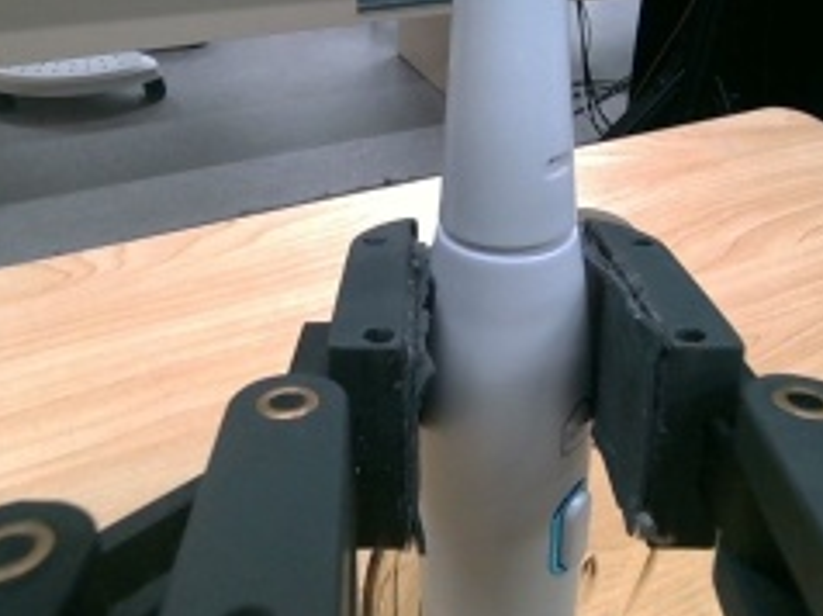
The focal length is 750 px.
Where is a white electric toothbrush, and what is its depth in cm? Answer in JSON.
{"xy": [506, 496], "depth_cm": 9.5}
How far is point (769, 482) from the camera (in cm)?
6.3
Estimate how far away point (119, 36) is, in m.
1.201
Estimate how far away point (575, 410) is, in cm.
9.5
